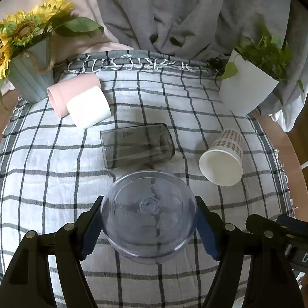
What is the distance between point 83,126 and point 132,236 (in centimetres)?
21.4

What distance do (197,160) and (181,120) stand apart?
0.310ft

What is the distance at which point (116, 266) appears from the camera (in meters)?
0.151

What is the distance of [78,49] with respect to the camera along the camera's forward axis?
31.1 cm

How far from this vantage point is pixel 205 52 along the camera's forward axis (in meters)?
0.365

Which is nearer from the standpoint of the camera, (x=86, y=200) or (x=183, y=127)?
(x=86, y=200)

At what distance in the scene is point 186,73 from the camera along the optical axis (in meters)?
0.390

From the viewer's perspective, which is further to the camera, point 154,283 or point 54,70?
point 54,70

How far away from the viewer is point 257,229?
0.312ft

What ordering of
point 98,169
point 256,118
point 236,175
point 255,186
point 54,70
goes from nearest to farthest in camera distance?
point 236,175 → point 98,169 → point 255,186 → point 54,70 → point 256,118

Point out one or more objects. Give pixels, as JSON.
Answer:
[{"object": "clear cup", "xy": [148, 213]}]

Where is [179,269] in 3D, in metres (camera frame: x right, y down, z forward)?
(0.039, 0.166, 0.159)

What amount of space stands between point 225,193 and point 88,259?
9.66 inches

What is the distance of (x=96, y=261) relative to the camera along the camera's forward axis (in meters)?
0.150

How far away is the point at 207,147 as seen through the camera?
27.1cm

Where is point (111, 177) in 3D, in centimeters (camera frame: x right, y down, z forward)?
(-6.6, 3.6, 21.6)

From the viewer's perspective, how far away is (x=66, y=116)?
0.263m

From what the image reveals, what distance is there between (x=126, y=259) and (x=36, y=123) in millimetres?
325
